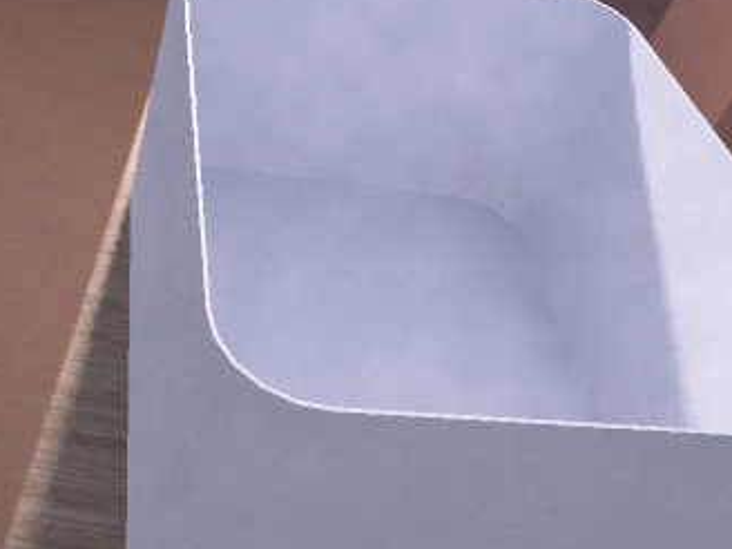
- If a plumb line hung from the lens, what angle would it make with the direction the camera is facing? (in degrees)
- 50°
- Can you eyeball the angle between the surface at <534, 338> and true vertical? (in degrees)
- 90°
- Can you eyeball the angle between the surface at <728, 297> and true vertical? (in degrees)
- 0°
